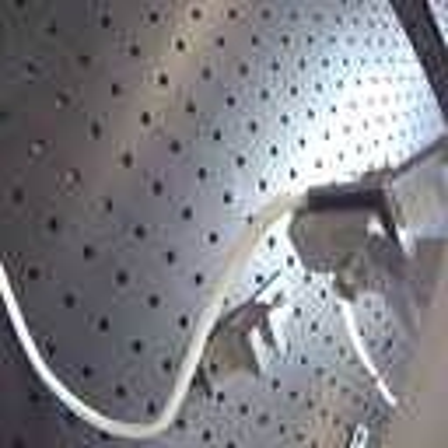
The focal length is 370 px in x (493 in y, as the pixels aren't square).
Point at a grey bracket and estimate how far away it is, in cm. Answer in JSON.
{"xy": [243, 344], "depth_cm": 25.3}
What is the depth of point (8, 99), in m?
0.179
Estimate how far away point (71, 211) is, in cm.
20.2
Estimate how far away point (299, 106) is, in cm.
31.2
